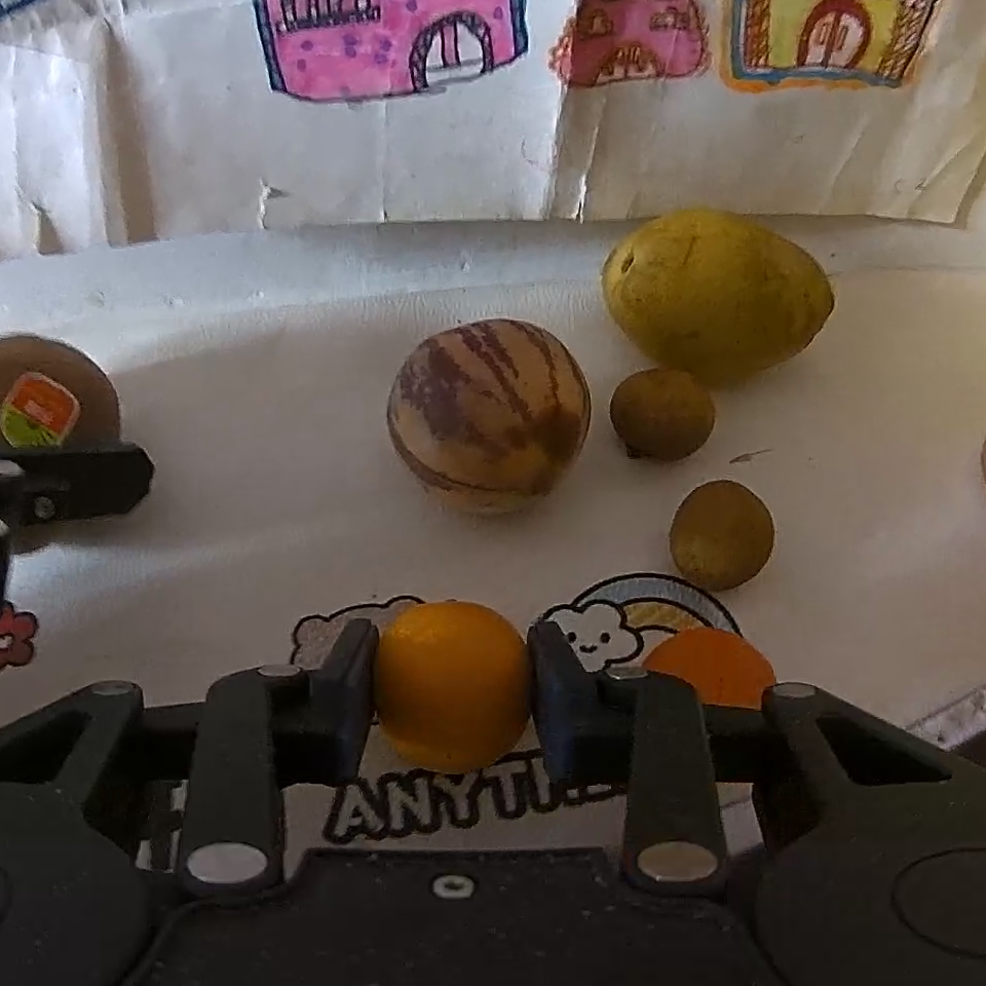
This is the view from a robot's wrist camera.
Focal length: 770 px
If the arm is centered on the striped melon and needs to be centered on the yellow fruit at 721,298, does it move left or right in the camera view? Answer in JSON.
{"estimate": "right"}
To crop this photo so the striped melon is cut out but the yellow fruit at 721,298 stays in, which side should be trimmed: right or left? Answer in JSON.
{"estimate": "left"}
